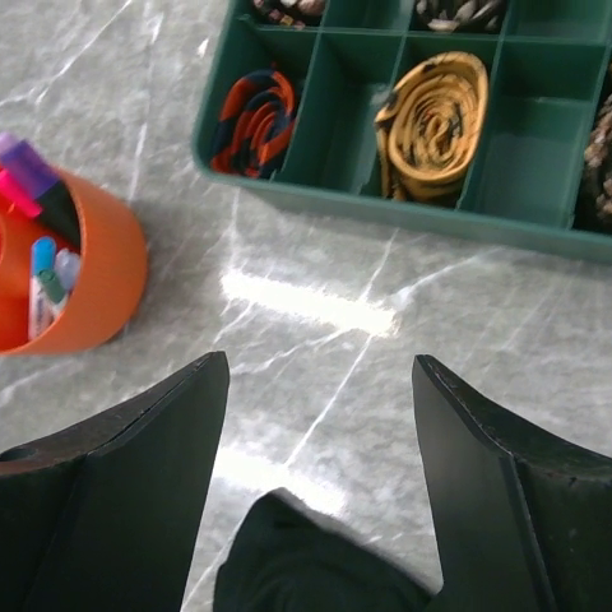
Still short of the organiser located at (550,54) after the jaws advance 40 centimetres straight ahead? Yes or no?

no

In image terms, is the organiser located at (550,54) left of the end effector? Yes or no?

no

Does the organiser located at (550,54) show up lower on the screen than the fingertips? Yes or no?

no

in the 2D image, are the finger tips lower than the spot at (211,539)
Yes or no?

no

